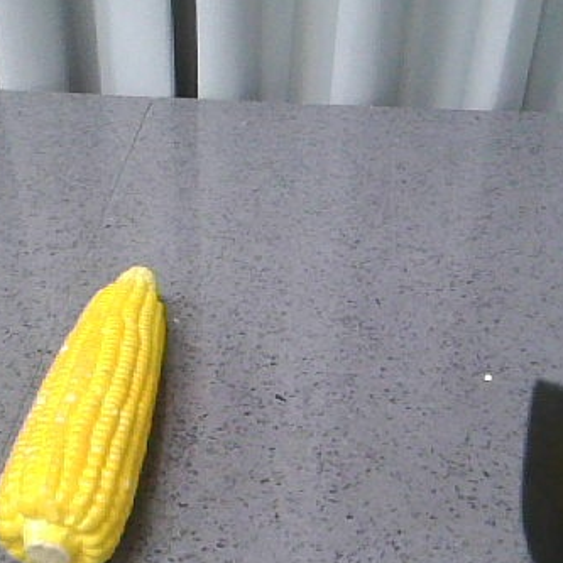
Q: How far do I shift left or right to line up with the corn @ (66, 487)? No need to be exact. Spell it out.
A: left seven centimetres
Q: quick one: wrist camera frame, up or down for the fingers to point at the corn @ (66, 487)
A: down
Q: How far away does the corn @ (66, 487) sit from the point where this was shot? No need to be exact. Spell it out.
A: thirty centimetres
